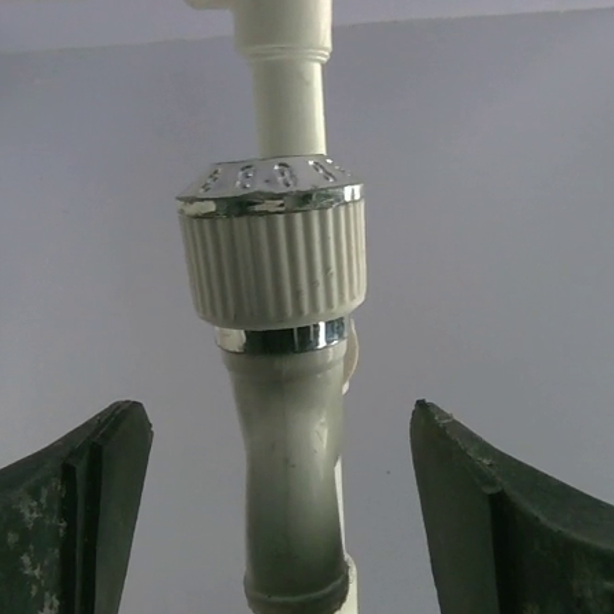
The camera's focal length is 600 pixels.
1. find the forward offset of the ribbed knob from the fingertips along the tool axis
~0.5 cm
